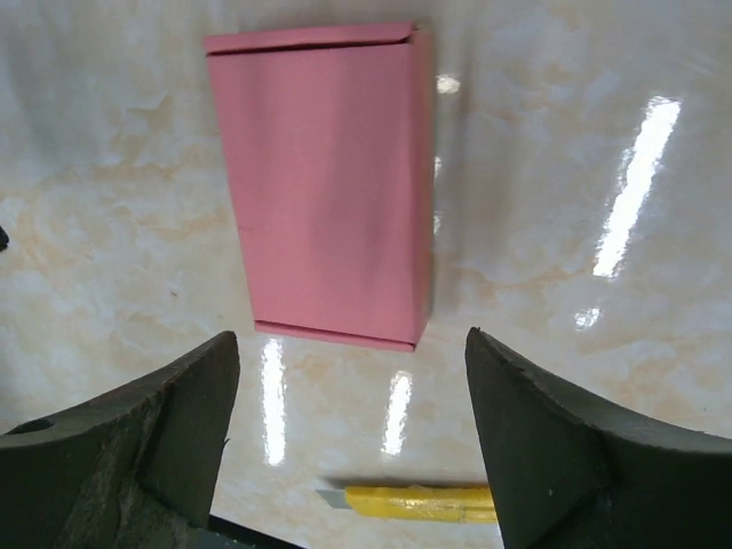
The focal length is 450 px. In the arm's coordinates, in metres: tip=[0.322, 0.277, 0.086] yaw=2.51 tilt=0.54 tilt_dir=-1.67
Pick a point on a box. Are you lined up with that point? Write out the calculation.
Box: at (324, 109)
Where the gripper would land: (386, 286)
Offset right in the image ≈ -0.024 m
Offset up in the image ≈ 0.069 m
Image right, in the arm's axes = (cos(yaw), sin(yaw)) = (cos(2.51), sin(2.51)) = (-0.807, 0.590)
Image up, in the arm's axes = (-sin(yaw), cos(yaw)) = (-0.590, -0.807)
Move = offset right · image right + offset up · image up = -0.024 · (-0.807, 0.590) + 0.069 · (-0.590, -0.807) = (-0.021, -0.070) m
Target = tip + move = (0.322, 0.277) + (-0.021, -0.070) = (0.301, 0.207) m
Length of the move = √((-0.021)² + (-0.070)²) = 0.073 m
Lined up (within 0.02 m)? 0.073 ≥ 0.02, so no
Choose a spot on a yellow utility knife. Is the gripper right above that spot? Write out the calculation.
Yellow utility knife: at (413, 503)
Where the gripper would land: (386, 286)
Offset right in the image ≈ 0.015 m
Offset up in the image ≈ -0.150 m
Image right, in the arm's axes = (cos(yaw), sin(yaw)) = (cos(2.51), sin(2.51)) = (-0.807, 0.590)
Image up, in the arm's axes = (-sin(yaw), cos(yaw)) = (-0.590, -0.807)
Move = offset right · image right + offset up · image up = 0.015 · (-0.807, 0.590) + (-0.150) · (-0.590, -0.807) = (0.076, 0.130) m
Target = tip + move = (0.322, 0.277) + (0.076, 0.130) = (0.398, 0.407) m
Length of the move = √(0.076² + 0.130²) = 0.151 m
Lined up (within 0.02 m)? 0.151 ≥ 0.02, so no
